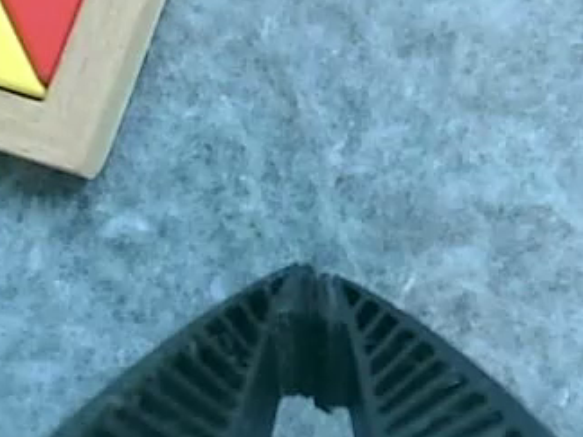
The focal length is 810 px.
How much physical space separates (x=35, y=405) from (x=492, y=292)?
7.6cm

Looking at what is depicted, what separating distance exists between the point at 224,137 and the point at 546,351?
6.5 cm

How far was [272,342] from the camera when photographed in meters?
0.112

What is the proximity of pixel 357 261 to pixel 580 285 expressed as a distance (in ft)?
0.122

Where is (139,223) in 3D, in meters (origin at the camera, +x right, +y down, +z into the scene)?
(-0.025, 0.001, 0.141)

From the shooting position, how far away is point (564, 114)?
5.30 inches

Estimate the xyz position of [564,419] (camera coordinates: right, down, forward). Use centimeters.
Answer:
(4.4, 3.2, 13.2)

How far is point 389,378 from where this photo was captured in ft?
0.334

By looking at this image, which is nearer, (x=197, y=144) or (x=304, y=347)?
(x=304, y=347)

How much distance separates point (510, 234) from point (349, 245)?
2.7 cm

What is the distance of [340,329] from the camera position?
113 mm

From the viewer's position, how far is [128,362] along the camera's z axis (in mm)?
139

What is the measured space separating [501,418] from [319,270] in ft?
0.160

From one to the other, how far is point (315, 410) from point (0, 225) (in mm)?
61

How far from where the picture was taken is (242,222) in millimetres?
139

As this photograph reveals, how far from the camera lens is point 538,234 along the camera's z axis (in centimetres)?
13.4

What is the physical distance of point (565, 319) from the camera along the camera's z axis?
133 millimetres

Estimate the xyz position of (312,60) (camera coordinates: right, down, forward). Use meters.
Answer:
(0.003, -0.028, 0.140)

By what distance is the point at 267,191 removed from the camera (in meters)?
0.139

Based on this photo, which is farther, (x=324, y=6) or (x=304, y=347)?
(x=324, y=6)

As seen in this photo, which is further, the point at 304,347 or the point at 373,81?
the point at 373,81
